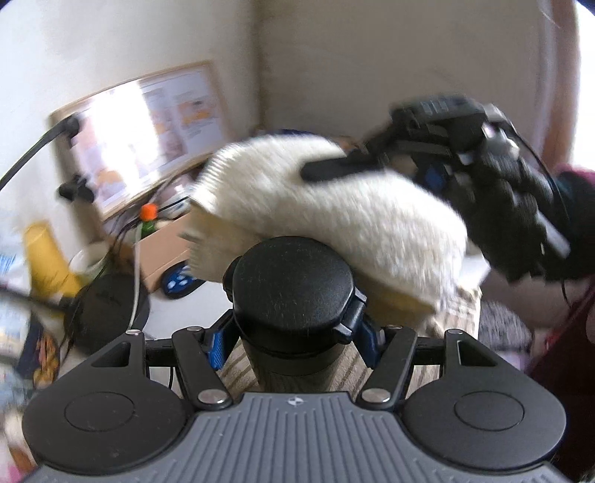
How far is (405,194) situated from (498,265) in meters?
0.109

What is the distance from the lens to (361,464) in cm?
3.9

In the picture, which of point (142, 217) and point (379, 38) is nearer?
point (142, 217)

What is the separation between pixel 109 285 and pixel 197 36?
56.5cm

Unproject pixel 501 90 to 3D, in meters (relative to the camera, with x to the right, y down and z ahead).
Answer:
(0.421, -0.319, 0.377)

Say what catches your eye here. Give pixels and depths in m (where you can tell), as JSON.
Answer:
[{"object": "dark blue dotted remote", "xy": [182, 281], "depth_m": 0.425}, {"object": "black round-lidded cylindrical container", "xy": [292, 294], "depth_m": 0.106}, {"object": "white worktop", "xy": [175, 316], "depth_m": 0.380}, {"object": "beige striped cloth", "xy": [346, 368]}]

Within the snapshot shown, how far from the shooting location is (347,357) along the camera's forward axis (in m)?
0.317

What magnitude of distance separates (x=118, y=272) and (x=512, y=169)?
0.547 metres

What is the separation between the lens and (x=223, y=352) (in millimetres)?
105

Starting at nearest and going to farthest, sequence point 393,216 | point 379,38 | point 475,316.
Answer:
1. point 393,216
2. point 475,316
3. point 379,38

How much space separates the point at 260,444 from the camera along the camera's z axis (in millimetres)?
45

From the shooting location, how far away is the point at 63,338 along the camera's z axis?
1.046 feet

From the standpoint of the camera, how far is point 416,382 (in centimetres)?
27.6

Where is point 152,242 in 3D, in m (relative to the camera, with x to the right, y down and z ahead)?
(-0.218, -0.007, 0.390)

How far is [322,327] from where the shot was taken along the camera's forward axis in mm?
99

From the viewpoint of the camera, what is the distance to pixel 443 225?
12.9 cm

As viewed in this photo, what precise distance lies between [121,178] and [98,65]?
0.765ft

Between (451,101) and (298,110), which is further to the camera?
(298,110)
